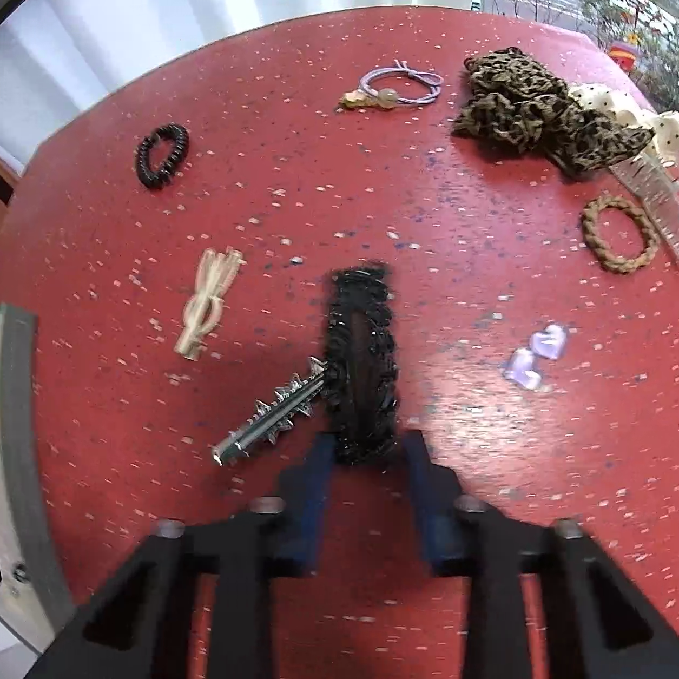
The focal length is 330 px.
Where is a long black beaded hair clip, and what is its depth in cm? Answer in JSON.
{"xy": [362, 357], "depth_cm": 11.2}
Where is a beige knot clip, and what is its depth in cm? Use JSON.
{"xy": [208, 303], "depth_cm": 12.3}
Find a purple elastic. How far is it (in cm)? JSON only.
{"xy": [403, 87], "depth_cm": 13.8}
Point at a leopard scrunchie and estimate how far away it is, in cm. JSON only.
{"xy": [533, 114], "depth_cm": 10.8}
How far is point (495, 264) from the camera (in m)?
0.117
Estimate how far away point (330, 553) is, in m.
0.104
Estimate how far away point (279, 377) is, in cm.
11.6
